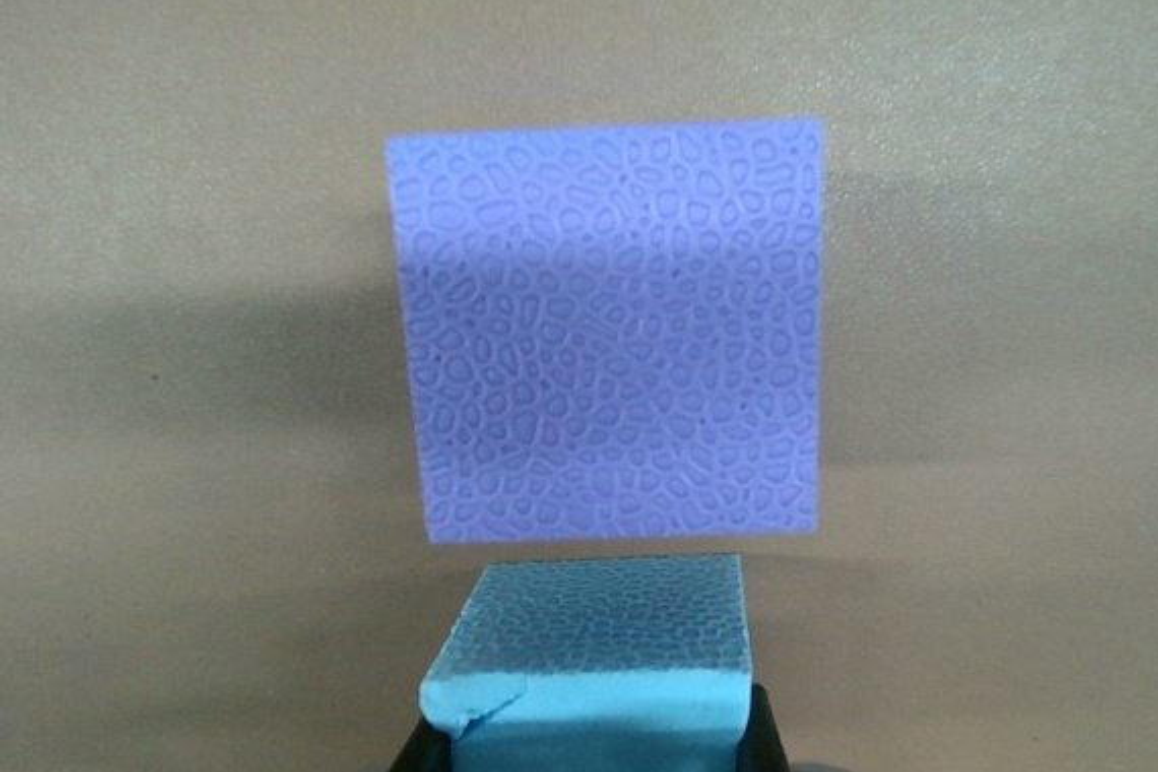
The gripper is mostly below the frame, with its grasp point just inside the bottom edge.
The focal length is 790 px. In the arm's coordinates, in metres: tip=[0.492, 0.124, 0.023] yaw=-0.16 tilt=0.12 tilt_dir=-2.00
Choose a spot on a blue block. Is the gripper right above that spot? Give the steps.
Blue block: pixel (590, 681)
Spot straight below the gripper: (603, 736)
Offset right in the image ≈ 0.000 m
Offset up in the image ≈ 0.025 m
Image right, in the arm's axes = (cos(yaw), sin(yaw)) = (cos(-0.16), sin(-0.16)) = (0.987, -0.159)
Image up, in the arm's axes = (-sin(yaw), cos(yaw)) = (0.159, 0.987)
Move = offset right × image right + offset up × image up = 0.000 × (0.987, -0.159) + 0.025 × (0.159, 0.987) = (0.004, 0.025) m
New position = tip + move = (0.492, 0.124) + (0.004, 0.025) = (0.496, 0.149) m
Length of the move = √(0.004² + 0.025²) = 0.025 m
Lined up (within 0.02 m)? 0.025 ≥ 0.02, so no
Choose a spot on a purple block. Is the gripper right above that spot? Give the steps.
Purple block: pixel (612, 285)
Spot straight below the gripper: (603, 736)
Offset right in the image ≈ 0.006 m
Offset up in the image ≈ 0.092 m
Image right, in the arm's axes = (cos(yaw), sin(yaw)) = (cos(-0.16), sin(-0.16)) = (0.987, -0.159)
Image up, in the arm's axes = (-sin(yaw), cos(yaw)) = (0.159, 0.987)
Move = offset right × image right + offset up × image up = 0.006 × (0.987, -0.159) + 0.092 × (0.159, 0.987) = (0.021, 0.090) m
New position = tip + move = (0.492, 0.124) + (0.021, 0.090) = (0.513, 0.214) m
Length of the move = √(0.021² + 0.090²) = 0.092 m
Lined up (within 0.02 m)? 0.092 ≥ 0.02, so no
